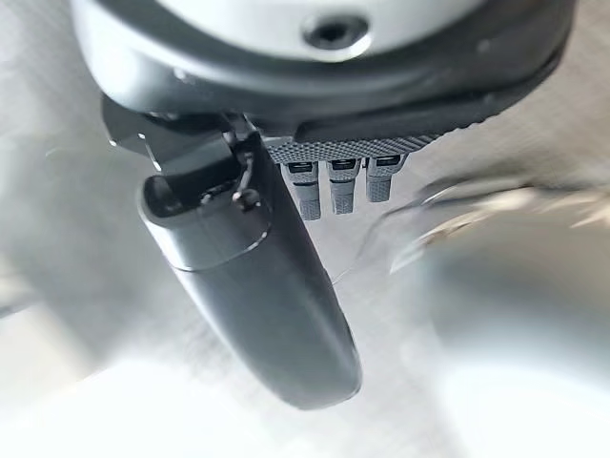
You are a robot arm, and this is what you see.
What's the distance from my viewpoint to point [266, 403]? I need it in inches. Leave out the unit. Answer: 33.8
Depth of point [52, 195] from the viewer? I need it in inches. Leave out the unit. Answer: 40.5
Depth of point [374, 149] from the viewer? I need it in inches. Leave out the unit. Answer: 3.7
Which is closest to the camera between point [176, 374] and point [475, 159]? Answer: point [475, 159]
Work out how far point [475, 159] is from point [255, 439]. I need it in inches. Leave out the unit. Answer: 39.1
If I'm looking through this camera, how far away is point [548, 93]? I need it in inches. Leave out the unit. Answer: 17.8
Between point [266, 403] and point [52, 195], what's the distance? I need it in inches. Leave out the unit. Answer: 40.7
